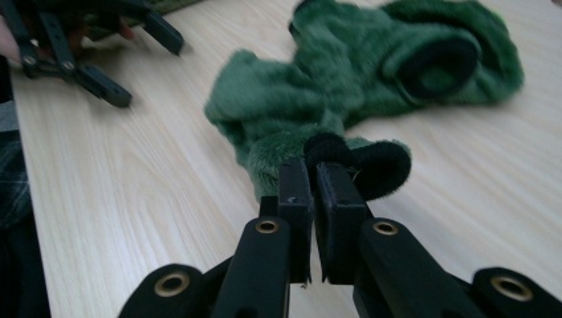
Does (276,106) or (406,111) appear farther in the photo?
(406,111)

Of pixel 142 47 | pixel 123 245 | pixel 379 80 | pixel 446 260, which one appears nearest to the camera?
pixel 446 260

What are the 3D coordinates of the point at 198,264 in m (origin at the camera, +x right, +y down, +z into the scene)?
(-0.048, 0.062, 0.168)

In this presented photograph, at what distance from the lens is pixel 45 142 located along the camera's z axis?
0.242m

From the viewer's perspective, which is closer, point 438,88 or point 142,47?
point 438,88

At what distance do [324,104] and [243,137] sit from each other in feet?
0.192

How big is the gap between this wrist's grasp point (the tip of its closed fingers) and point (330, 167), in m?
0.019

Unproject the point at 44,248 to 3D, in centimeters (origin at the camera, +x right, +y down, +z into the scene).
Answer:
(-15.2, 5.8, 18.4)

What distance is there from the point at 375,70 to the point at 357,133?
4.6 centimetres

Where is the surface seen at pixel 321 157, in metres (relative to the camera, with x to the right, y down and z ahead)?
(0.015, -0.001, 0.104)

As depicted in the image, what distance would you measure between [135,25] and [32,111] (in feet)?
0.490

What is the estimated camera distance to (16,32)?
8.19 inches

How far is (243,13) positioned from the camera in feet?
1.111

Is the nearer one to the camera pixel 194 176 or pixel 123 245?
pixel 123 245

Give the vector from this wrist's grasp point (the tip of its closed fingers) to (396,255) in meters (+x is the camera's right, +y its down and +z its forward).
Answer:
(0.015, 0.013, -0.053)

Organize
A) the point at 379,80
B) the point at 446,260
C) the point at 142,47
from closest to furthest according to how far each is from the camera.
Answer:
1. the point at 446,260
2. the point at 379,80
3. the point at 142,47

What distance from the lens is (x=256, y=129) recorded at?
18.2 cm

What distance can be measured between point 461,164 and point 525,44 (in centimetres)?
16.3

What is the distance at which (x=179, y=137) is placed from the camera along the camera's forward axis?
230mm

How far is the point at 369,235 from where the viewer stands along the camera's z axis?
66mm

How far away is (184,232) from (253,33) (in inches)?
8.87

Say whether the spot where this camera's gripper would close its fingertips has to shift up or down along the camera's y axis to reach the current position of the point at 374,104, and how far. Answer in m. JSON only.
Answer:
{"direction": "up", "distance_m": 0.046}

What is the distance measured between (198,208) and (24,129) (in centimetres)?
19.4

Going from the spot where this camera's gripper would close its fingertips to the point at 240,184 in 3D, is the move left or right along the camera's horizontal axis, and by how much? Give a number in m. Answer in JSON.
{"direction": "left", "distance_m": 0.036}

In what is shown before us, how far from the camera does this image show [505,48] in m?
0.208

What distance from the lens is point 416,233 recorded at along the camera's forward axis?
0.552 feet

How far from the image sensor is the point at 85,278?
169 millimetres
